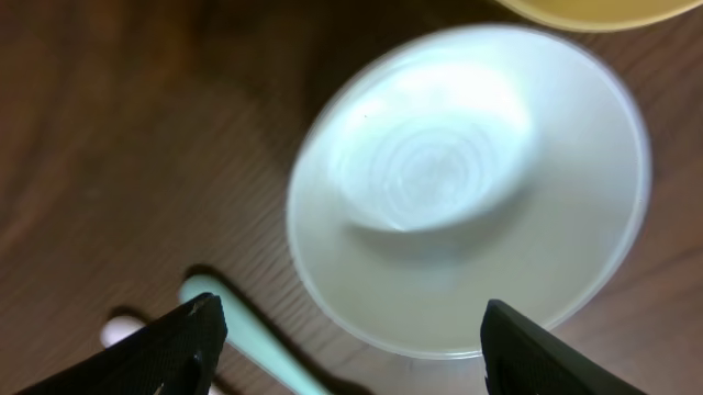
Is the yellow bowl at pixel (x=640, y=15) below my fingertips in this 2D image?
No.

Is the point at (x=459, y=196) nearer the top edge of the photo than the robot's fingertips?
Yes.

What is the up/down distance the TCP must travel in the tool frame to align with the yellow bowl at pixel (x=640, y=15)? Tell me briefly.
Looks like 7.6 centimetres up.

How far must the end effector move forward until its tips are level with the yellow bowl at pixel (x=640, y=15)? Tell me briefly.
About 4.5 centimetres, forward only.

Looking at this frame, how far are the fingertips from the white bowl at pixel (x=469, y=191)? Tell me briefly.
Roughly 9.7 centimetres.

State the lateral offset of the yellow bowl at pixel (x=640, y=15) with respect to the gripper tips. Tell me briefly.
Should be 8.6 centimetres right.

